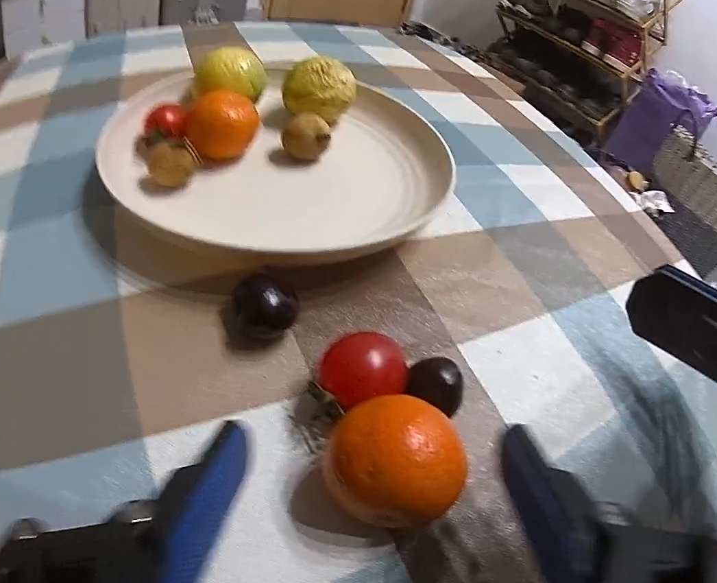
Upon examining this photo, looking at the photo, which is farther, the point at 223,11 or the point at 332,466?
the point at 223,11

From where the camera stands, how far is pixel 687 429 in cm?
21.1

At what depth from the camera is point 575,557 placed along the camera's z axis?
0.188 ft

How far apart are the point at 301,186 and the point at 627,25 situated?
6.132ft

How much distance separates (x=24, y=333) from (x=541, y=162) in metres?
0.453

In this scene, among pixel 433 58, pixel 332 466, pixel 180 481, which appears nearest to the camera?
pixel 180 481

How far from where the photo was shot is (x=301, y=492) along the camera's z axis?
148mm

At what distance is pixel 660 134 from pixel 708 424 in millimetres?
1456

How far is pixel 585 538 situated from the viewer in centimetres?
6.0

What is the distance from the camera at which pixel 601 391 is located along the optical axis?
0.706 ft

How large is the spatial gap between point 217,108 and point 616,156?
169.5 cm

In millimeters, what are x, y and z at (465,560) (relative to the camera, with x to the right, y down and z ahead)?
(42, 108, 141)

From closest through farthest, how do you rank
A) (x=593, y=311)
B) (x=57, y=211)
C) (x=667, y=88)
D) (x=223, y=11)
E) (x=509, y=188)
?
(x=57, y=211)
(x=593, y=311)
(x=509, y=188)
(x=667, y=88)
(x=223, y=11)

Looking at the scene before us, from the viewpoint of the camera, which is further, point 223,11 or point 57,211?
point 223,11

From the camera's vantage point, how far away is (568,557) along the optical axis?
5.8 cm

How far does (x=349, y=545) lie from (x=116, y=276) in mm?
168

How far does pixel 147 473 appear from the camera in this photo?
137 mm

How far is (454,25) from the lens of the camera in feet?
8.399

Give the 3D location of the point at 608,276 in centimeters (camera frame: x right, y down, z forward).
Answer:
(19.7, -1.4, 29.3)

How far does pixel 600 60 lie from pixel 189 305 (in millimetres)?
1926

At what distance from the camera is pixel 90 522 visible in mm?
117

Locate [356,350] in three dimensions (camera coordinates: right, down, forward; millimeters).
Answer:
(-1, 22, 160)

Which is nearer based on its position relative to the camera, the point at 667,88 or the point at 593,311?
the point at 593,311
